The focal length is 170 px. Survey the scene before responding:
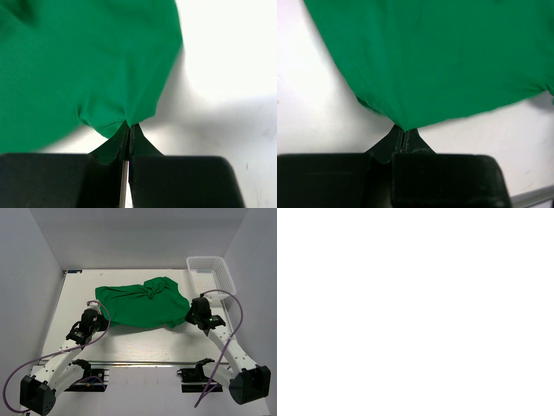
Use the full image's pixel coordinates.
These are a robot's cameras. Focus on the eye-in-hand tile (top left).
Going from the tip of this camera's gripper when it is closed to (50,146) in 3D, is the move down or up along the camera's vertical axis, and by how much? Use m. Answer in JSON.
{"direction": "down", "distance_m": 0.065}

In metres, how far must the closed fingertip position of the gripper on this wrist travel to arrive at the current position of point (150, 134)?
0.138

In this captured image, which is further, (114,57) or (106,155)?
(114,57)

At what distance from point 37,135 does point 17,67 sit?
5.50 inches

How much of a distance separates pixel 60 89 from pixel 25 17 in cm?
14.9

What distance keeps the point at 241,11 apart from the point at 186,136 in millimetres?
188

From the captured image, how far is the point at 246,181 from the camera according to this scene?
25.1cm

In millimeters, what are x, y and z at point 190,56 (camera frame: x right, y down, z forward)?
(76, -73, 247)

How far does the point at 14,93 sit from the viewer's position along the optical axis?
34.0 cm

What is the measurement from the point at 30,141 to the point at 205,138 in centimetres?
33.9

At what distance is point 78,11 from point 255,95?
30.3 centimetres

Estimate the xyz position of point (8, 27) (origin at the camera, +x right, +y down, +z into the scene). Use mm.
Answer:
(-250, -152, 322)

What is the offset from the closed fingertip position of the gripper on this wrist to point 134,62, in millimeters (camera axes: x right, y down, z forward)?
(-1, -82, 104)

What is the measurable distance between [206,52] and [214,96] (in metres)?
0.064

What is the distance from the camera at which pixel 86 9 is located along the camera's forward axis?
10.90 inches

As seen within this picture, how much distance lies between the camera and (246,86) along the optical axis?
9.17 inches

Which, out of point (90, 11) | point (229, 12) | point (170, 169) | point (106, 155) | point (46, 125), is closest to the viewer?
point (170, 169)

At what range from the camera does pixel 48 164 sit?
0.032 m

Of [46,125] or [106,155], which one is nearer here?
[106,155]

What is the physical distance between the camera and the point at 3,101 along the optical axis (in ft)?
1.150

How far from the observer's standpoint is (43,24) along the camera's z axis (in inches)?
11.95

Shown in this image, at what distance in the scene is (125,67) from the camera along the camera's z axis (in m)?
0.258

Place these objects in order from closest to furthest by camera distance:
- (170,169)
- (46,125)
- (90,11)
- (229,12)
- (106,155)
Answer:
(170,169), (106,155), (229,12), (90,11), (46,125)

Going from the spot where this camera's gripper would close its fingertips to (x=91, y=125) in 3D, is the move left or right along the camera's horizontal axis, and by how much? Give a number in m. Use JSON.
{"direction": "left", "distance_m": 0.076}

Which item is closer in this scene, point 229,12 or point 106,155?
point 106,155

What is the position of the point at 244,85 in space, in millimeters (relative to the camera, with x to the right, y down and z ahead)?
(147, -29, 233)

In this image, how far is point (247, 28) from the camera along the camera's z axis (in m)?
0.223
